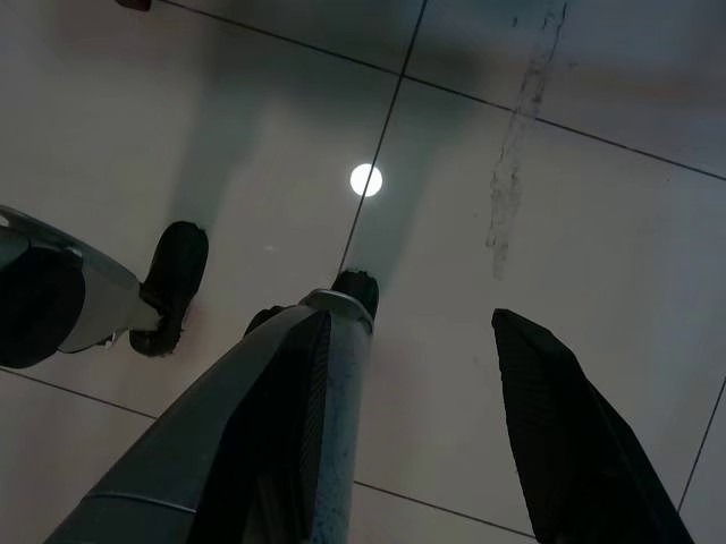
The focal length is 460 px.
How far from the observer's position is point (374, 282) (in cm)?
64.6

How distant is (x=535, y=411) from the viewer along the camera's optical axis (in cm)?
8.3

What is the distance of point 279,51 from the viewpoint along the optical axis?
62.6cm

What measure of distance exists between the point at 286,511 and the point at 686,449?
79.2cm

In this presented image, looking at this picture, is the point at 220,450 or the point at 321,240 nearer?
the point at 220,450

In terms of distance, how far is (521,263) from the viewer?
0.644 metres

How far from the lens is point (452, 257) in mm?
646

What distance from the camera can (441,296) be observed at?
650 mm

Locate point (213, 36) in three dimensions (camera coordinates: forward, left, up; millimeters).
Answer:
(626, 202, 315)

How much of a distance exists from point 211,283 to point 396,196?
0.952 feet

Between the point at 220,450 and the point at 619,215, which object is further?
the point at 619,215

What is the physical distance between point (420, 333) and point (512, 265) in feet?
0.526

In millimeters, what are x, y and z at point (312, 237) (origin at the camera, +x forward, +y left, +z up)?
(648, 70, 42)

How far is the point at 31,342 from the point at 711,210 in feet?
2.623

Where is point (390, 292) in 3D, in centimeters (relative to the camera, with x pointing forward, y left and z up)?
(65.3, -4.1, -3.6)

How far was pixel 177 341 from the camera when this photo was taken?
0.653 metres

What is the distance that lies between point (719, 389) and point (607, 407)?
76.1 cm

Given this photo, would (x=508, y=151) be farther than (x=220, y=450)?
Yes

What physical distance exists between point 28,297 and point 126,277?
5.25 inches

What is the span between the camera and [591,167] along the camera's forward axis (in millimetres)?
633

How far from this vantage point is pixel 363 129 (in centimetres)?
63.6
